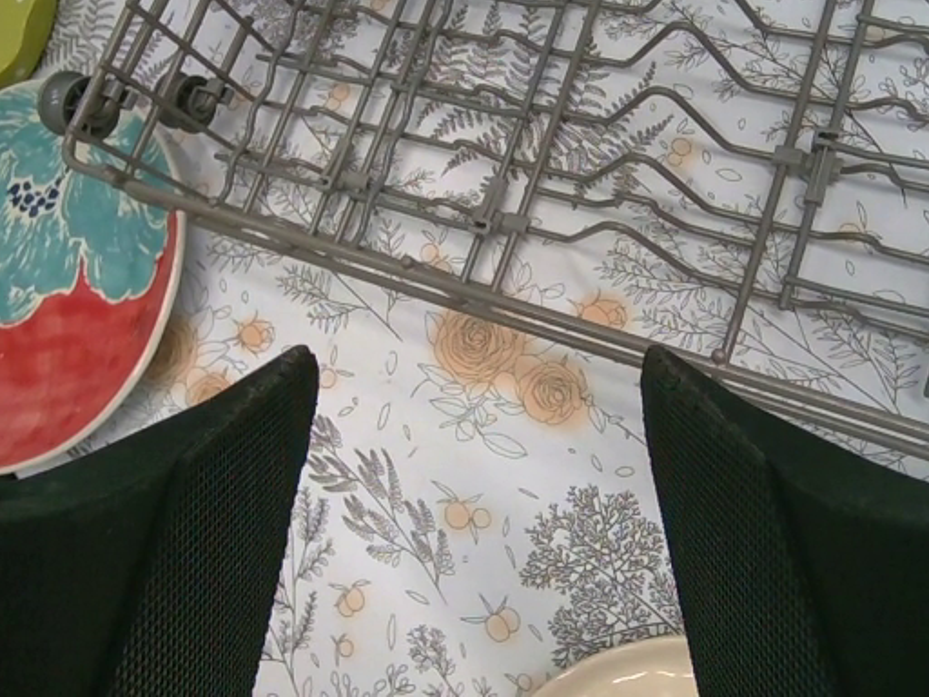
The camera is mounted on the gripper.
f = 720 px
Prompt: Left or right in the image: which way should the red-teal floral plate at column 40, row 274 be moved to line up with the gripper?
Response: Right

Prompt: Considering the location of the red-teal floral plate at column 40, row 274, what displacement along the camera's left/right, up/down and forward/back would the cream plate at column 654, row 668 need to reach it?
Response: 31.0 cm left; 14.7 cm up; 12.5 cm forward

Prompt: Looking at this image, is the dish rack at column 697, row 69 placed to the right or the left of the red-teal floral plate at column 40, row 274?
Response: Right

